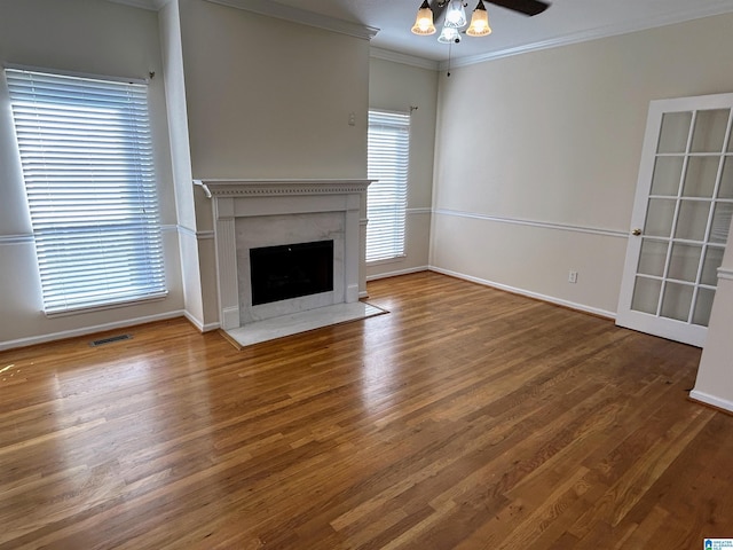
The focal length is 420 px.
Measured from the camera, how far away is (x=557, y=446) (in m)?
2.37

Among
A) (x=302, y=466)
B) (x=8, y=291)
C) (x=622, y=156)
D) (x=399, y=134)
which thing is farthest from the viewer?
(x=399, y=134)

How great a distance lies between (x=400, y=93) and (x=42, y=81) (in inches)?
145

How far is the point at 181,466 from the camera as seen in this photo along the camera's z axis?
216cm

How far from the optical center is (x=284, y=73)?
12.6 feet

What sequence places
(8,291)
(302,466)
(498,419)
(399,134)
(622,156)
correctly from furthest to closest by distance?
(399,134)
(622,156)
(8,291)
(498,419)
(302,466)

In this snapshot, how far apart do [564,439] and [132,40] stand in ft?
14.3

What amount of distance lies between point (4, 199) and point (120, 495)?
2603 millimetres

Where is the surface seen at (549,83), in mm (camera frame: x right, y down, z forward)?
(1981, -2080, 4578)

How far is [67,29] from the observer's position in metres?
3.24

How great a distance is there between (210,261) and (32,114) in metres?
1.68

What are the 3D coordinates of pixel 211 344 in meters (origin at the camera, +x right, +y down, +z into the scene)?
(-1.33, 0.59, 3.61)

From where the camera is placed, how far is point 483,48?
16.0 ft

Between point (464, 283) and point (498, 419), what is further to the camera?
point (464, 283)

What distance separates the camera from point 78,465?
216 cm

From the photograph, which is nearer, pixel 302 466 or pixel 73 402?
pixel 302 466

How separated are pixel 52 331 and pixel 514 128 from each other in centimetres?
513

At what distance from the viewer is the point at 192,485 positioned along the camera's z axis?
2033 mm

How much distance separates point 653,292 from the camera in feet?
13.0

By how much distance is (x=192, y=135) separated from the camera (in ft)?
11.4

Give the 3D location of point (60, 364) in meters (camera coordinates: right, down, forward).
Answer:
(-2.33, 0.68, 3.21)

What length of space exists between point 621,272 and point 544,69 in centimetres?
232

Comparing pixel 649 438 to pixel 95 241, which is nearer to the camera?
pixel 649 438
